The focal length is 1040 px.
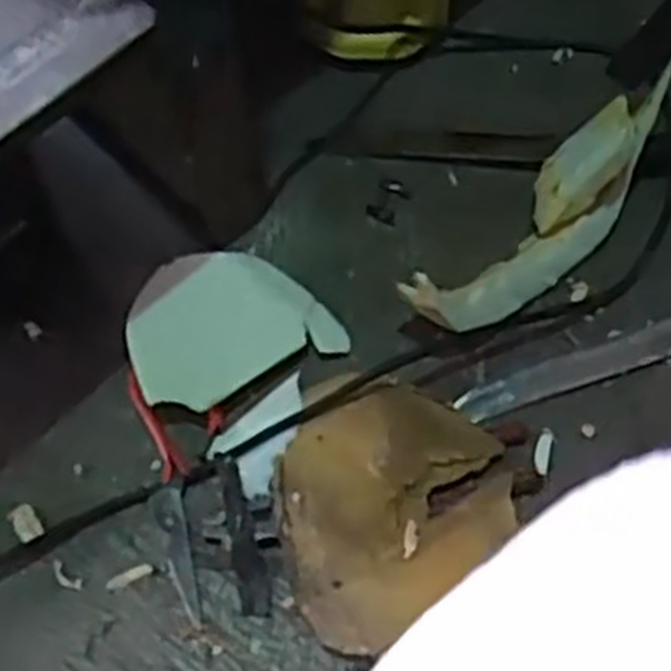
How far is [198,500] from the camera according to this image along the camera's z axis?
621mm

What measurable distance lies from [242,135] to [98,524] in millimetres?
249

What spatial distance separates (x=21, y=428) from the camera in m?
0.64

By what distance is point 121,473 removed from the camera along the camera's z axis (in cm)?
63.1

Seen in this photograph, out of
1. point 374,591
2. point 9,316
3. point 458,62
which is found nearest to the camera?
point 374,591

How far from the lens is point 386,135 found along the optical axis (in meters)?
0.73

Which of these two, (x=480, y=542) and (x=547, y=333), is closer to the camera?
(x=480, y=542)

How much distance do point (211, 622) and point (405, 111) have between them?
37.1 centimetres

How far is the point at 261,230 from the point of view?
696 mm

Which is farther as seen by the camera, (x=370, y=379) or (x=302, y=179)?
(x=302, y=179)

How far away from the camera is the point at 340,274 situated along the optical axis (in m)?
0.69

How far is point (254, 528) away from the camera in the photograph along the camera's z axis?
1.977 feet

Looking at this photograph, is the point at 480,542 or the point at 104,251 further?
the point at 104,251

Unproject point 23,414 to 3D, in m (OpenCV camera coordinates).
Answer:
(-0.192, 0.048, 0.652)

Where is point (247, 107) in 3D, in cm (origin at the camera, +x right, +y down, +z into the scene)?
(-5.4, -14.1, 64.0)

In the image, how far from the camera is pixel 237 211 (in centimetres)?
68.6

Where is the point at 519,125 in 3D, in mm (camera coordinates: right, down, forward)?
(133, -152, 742)

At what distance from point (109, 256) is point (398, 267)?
0.20m

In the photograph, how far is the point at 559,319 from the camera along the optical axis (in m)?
0.66

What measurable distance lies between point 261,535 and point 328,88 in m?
0.32

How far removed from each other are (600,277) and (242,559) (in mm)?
297

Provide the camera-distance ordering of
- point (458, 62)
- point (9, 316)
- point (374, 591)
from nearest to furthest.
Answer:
point (374, 591)
point (9, 316)
point (458, 62)

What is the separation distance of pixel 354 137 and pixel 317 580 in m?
0.31
